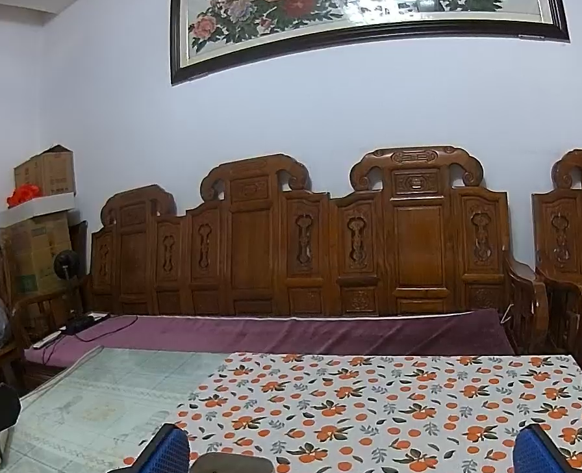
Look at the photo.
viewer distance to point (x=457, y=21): 139.9 centimeters
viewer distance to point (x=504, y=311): 132.6 centimeters
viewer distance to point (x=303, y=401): 73.1 centimeters
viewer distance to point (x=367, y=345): 120.8 centimeters
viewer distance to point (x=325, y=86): 164.3 centimeters
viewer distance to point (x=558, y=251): 128.9 centimeters
